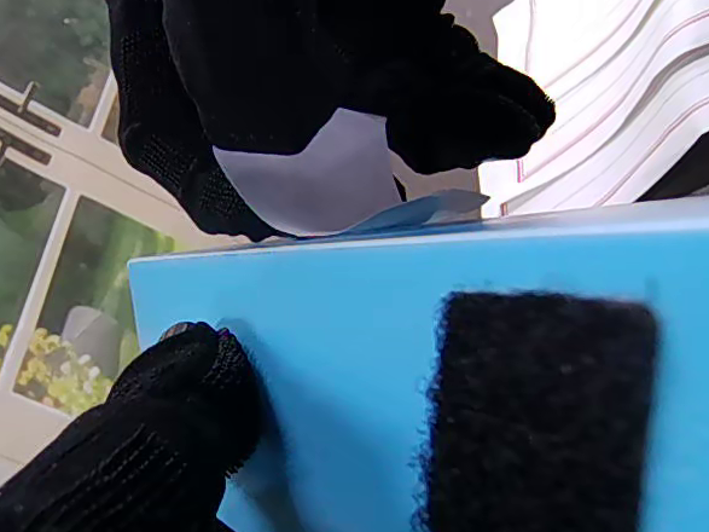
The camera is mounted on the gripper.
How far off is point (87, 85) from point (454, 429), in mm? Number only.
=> 622
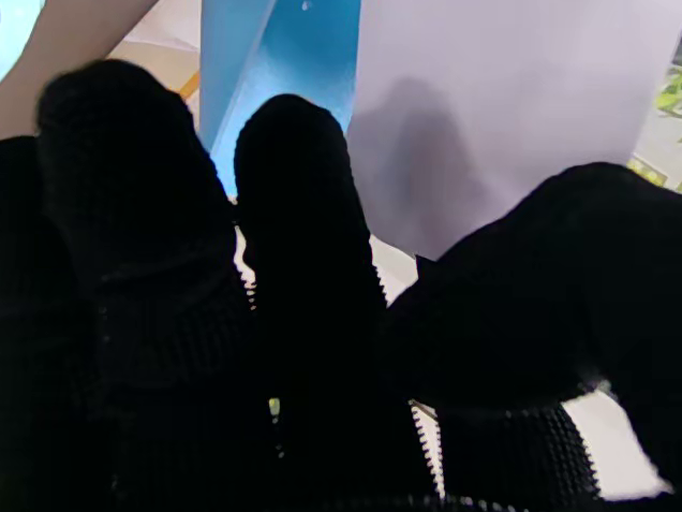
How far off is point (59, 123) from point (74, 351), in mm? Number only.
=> 38
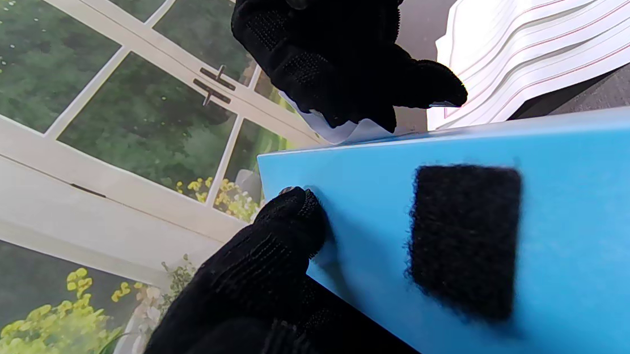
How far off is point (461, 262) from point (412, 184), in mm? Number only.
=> 20
